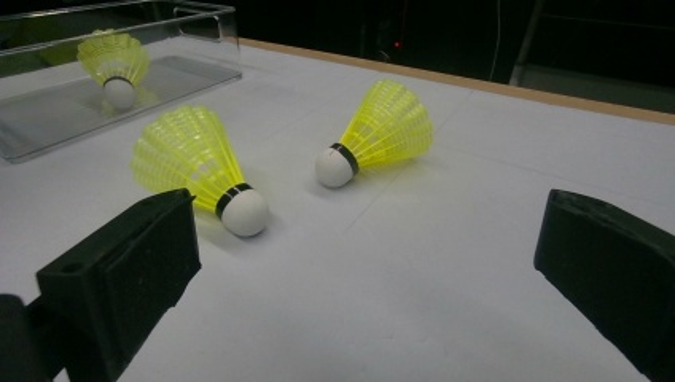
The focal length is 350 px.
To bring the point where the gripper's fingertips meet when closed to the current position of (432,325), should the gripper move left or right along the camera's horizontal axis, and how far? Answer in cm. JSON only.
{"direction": "right", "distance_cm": 3.5}

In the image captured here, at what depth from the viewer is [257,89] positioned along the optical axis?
387 mm

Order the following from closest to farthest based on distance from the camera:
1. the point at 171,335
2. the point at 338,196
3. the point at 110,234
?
the point at 110,234, the point at 171,335, the point at 338,196

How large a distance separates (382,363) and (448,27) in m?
1.586

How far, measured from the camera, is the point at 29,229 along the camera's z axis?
0.674 ft

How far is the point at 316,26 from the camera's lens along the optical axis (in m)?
1.512

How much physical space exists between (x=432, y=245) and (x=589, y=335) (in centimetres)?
8.1

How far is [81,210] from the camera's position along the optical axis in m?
0.220

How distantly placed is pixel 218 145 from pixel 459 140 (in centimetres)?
20.0

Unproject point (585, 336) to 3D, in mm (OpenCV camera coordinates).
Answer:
(112, 65, 155)

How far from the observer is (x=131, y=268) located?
0.061 metres

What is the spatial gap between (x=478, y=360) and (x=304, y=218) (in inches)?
4.69

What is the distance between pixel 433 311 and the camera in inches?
6.47

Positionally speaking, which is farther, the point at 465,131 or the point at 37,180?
the point at 465,131

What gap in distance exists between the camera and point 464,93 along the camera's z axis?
0.387 m

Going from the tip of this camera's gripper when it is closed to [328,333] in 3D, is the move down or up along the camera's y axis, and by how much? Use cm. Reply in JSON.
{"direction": "down", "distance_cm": 5.5}

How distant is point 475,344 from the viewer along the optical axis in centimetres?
15.1

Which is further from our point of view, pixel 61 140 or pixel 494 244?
pixel 61 140

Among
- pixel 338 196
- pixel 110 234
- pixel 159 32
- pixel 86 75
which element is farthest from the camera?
pixel 159 32

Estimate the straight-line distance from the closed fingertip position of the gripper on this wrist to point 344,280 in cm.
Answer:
7.5

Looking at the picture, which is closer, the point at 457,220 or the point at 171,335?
the point at 171,335

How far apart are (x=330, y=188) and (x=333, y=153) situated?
26mm

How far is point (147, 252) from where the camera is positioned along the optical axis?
0.065m

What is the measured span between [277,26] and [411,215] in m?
1.488

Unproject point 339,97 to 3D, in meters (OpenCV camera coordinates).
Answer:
(0.004, -0.101, 0.370)

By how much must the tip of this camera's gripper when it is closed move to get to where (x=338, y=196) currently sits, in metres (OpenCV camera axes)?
(-0.008, -0.005, 0.122)

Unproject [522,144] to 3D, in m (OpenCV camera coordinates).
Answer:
(0.161, -0.041, 0.297)
